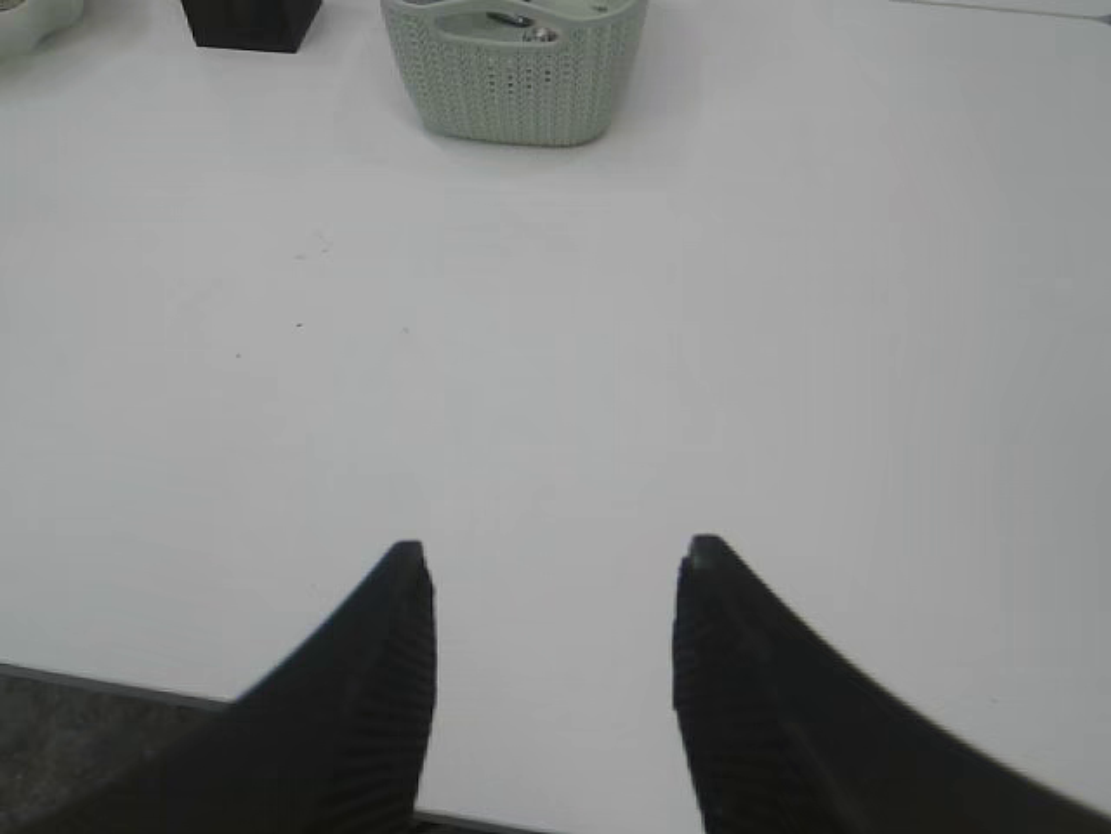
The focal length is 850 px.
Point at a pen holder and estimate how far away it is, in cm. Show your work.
Pixel: (495, 70)
Opposite edges: (401, 72), (627, 72)
Apparent size = 627 - 401 = 226 px
Actual size ~ 13.1 cm
Depth = focal length * actual size / apparent size = 850 * 13.1 / 226 = 49.3 cm
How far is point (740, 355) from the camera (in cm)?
42.8
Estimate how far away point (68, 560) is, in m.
0.360
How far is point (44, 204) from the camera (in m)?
0.493
